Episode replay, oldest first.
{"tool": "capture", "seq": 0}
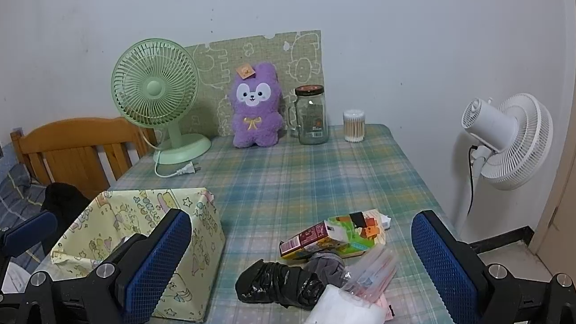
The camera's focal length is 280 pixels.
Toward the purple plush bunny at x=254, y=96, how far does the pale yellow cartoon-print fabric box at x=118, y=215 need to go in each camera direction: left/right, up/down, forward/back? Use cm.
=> right 17.4, up 22.6, forward 33.6
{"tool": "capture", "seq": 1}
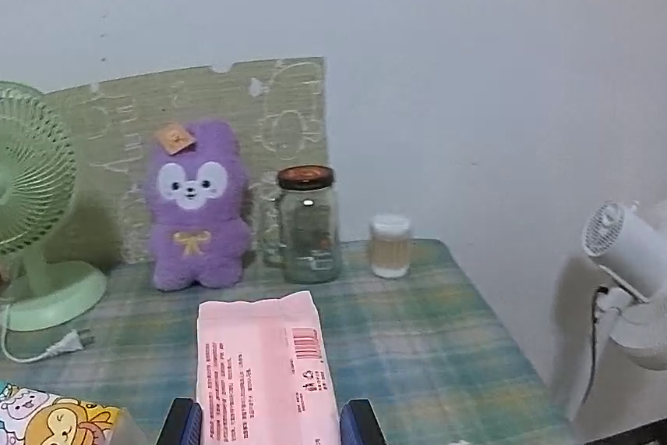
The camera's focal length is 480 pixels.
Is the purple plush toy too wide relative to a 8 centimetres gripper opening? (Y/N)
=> Y.
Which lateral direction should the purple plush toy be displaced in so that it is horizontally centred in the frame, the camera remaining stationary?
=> right
